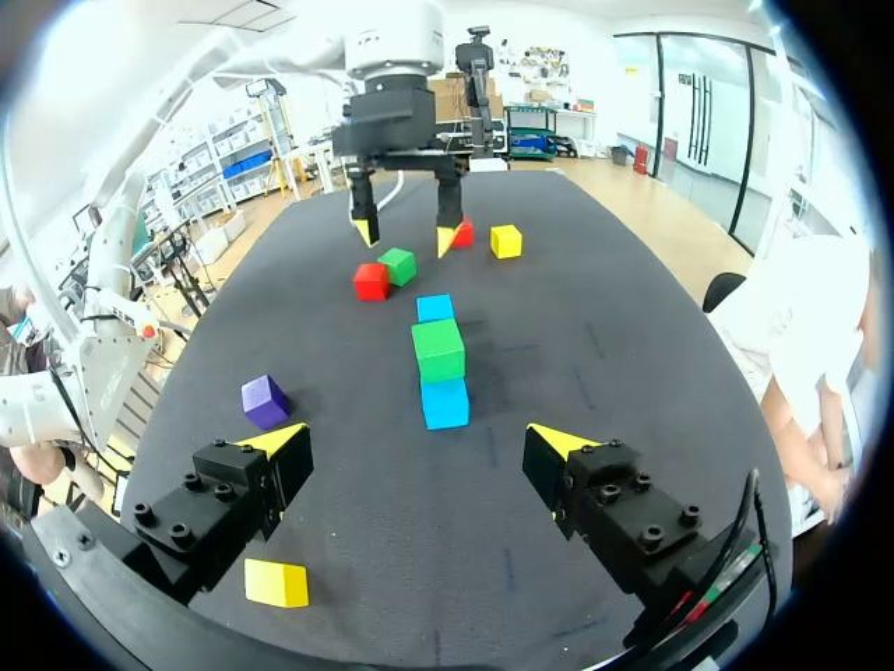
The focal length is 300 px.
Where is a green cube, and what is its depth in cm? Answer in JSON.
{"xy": [439, 345], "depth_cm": 18.5}
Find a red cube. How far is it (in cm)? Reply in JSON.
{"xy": [370, 278], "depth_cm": 30.3}
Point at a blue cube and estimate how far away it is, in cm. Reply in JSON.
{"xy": [444, 399], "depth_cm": 19.0}
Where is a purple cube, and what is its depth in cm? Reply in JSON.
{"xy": [266, 404], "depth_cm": 20.1}
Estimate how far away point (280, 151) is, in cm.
312.6
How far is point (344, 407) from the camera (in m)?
0.227
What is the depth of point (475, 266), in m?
0.346
